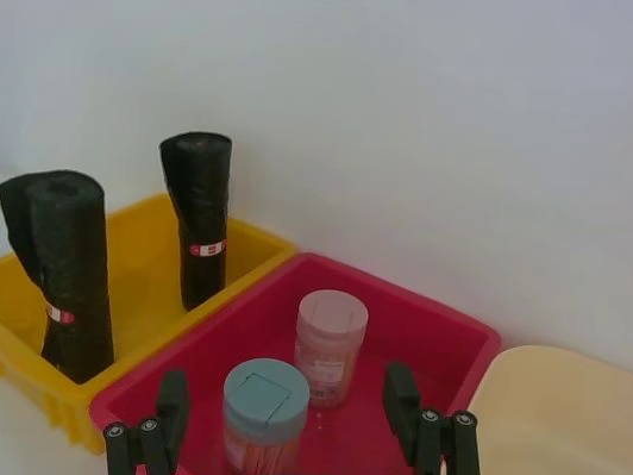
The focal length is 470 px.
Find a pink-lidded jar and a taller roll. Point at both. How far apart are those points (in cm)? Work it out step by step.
Pink-lidded jar: pixel (332, 318), depth ≈ 31.9 cm
Taller roll: pixel (195, 156), depth ≈ 34.2 cm
Gap in the image plane ≈ 15.1 cm
Depth gap = 34.2 − 31.9 = 2.3 cm
Distance = √(gap in the image plane² + depth gap²) = √(15.1² + 2.3²) = 15.3 cm
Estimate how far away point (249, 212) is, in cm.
45.0
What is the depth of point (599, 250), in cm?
27.6
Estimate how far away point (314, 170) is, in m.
0.38
